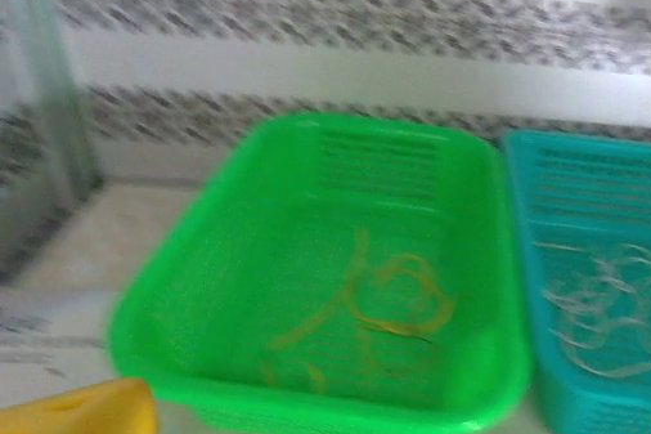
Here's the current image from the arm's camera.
Question: How far ahead, along the approach direction, is the green basket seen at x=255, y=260 from the gripper fingers, in cm? Leave out the unit.
Answer: 35.2

Question: On which side, left or right, of the fingers is the green basket?
Answer: left

